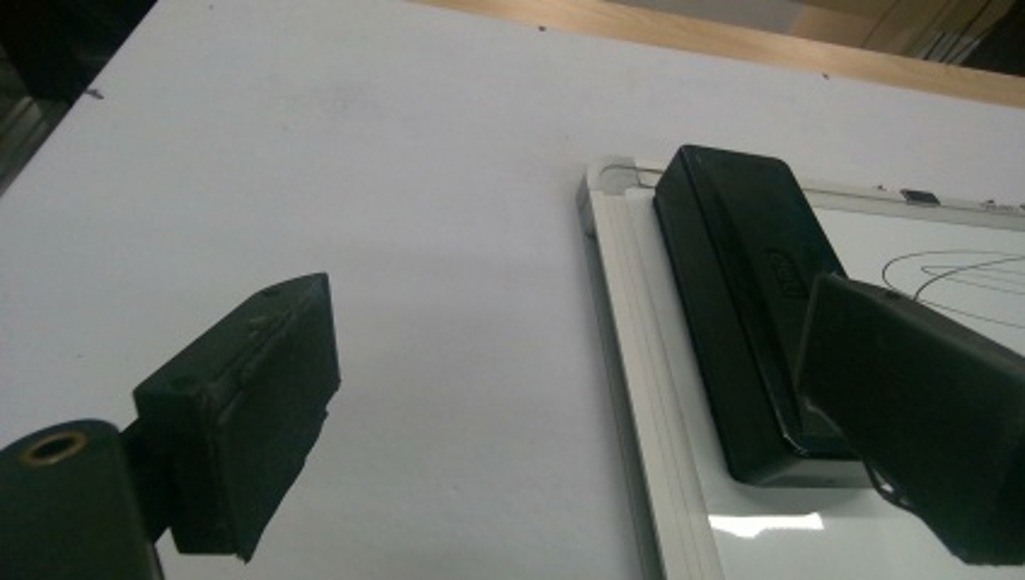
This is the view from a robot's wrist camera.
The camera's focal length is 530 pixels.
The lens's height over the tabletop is six inches.
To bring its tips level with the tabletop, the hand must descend three inches.
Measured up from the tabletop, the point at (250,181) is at zero inches.
